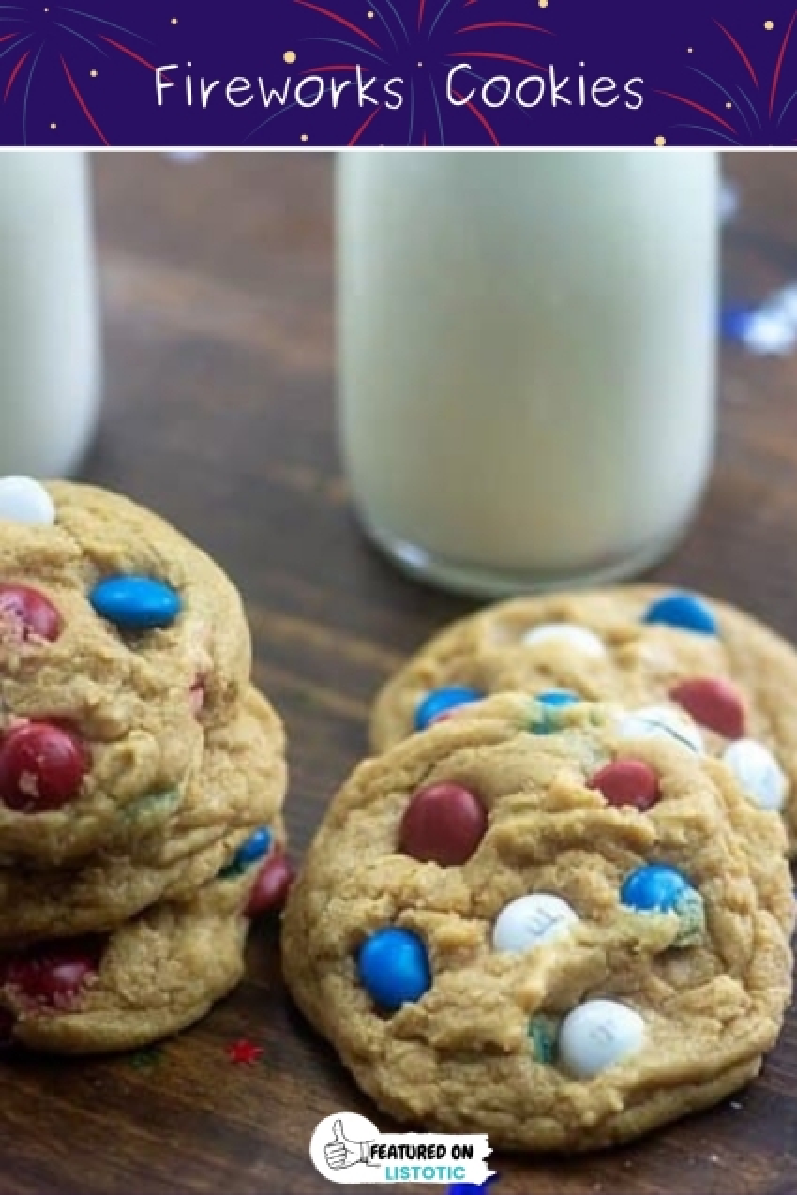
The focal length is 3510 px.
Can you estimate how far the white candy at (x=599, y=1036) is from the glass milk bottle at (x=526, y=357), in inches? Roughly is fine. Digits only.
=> 6
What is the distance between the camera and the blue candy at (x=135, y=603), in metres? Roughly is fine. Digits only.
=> 0.50
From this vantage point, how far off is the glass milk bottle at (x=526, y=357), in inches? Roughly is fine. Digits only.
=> 23
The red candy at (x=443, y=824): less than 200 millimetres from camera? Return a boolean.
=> False
